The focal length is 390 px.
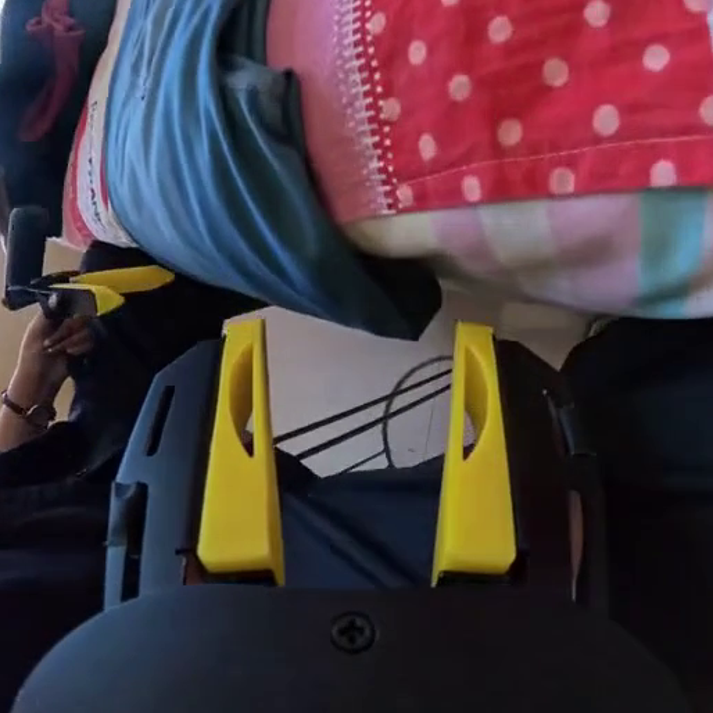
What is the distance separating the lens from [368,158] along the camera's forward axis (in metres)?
0.14

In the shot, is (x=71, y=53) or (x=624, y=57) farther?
(x=71, y=53)

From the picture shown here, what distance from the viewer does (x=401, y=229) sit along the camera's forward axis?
0.485 feet

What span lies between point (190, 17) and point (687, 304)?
277 millimetres

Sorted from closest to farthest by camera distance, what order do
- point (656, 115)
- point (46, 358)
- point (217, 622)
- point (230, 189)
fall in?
point (217, 622)
point (656, 115)
point (230, 189)
point (46, 358)

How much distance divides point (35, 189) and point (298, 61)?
784 millimetres

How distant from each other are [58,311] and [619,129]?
42.3 cm

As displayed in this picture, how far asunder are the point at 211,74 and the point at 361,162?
0.10 metres

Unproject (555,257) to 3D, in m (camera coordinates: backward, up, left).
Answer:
(-0.119, 0.033, -0.068)

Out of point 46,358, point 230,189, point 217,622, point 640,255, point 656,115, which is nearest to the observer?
point 217,622

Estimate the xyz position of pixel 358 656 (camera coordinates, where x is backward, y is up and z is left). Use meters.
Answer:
(-0.044, -0.041, 0.000)

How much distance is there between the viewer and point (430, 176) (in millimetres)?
122

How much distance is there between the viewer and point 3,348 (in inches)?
49.67

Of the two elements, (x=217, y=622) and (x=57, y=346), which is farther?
(x=57, y=346)

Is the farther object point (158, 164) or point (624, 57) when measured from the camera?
point (158, 164)

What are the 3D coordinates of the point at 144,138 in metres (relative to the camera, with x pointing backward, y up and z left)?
(-0.223, 0.152, 0.150)

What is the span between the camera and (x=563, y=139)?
8.9 cm

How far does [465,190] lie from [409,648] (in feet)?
0.40

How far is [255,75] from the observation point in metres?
0.15

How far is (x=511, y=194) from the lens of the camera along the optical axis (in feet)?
0.36

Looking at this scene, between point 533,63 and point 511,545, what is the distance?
4.75 inches

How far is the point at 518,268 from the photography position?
13.5cm

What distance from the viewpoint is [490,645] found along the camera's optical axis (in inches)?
1.73
